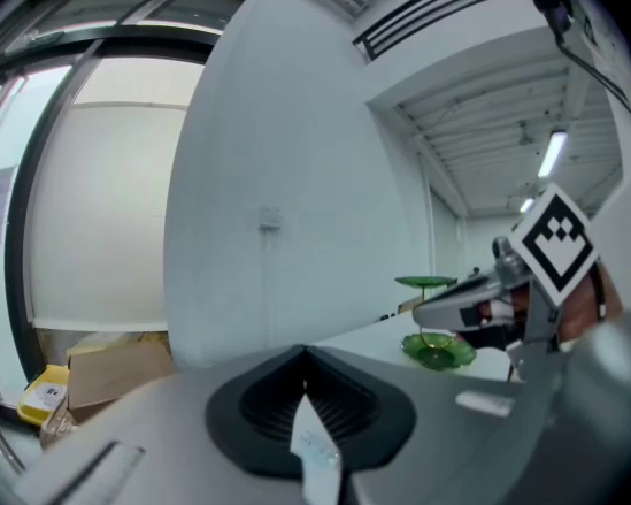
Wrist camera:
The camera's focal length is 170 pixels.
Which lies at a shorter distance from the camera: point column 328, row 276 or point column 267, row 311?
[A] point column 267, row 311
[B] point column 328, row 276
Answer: [A]
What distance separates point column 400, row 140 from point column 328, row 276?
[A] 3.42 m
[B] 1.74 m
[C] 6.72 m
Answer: [B]
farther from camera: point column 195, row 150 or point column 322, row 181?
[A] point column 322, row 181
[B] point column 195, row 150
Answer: [A]
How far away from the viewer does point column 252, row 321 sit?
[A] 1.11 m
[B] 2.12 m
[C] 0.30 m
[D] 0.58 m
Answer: [D]
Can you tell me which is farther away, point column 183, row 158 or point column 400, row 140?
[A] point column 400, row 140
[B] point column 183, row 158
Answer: [A]
